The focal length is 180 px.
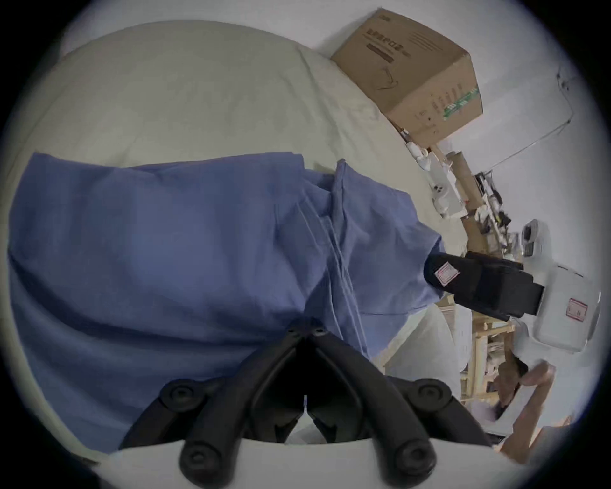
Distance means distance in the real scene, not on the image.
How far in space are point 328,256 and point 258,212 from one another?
2.09 inches

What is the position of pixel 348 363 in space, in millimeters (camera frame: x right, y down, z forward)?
(17, 48, 62)

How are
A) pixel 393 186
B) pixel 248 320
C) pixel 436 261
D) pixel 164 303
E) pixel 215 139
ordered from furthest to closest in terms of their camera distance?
pixel 393 186
pixel 436 261
pixel 215 139
pixel 248 320
pixel 164 303

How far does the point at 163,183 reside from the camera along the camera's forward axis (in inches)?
3.48

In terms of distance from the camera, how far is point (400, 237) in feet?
0.53

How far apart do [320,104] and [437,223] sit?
0.38 metres

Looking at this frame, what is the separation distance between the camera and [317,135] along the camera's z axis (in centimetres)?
20.5

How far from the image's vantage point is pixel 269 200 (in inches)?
4.61

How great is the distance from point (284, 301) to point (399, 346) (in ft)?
0.54

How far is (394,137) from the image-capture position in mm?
451

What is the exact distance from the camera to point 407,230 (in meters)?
0.17

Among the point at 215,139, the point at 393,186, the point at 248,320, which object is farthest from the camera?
the point at 393,186

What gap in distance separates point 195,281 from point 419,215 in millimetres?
371

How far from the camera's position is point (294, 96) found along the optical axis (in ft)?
0.71

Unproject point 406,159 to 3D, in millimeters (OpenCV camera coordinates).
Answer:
(278, -236, 417)

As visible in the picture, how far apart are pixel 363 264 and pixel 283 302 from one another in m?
0.07

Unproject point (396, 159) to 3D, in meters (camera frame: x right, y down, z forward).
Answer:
(0.207, -0.198, 0.354)

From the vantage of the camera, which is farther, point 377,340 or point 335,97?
point 335,97

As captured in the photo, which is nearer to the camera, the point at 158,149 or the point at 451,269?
the point at 158,149

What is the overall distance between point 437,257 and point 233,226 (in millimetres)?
186

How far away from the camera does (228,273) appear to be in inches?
3.71

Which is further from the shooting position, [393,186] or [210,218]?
[393,186]

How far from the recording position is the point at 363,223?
0.15 metres
